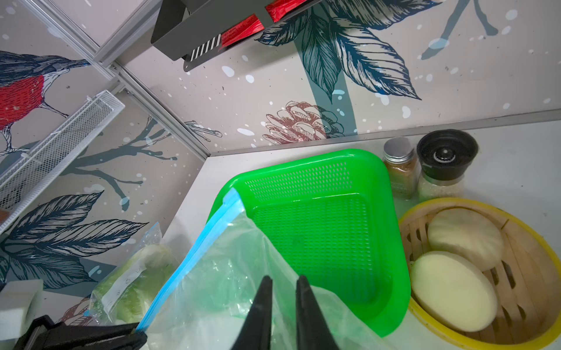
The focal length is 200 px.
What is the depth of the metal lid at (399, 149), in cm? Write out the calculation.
Real size ≈ 4.0 cm
Edge pixels: (399, 137), (399, 163)
Size in the image = 163 − 137 = 26 px
Distance from the camera = focal length × real size ÷ size in the image = 200 × 4.0 ÷ 26 = 30.8 cm
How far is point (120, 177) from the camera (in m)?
0.627
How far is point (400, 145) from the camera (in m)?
0.308
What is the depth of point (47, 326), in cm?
21.4
